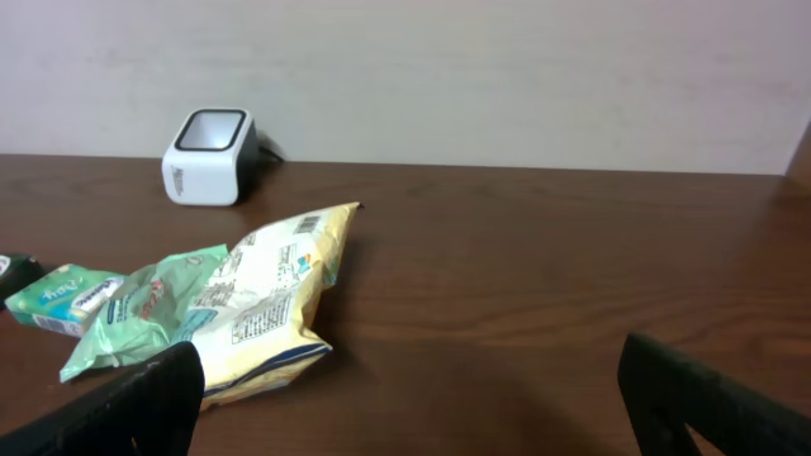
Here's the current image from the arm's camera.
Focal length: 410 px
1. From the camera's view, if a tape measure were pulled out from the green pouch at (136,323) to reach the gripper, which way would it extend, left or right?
right
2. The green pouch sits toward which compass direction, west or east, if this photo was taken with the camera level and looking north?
west
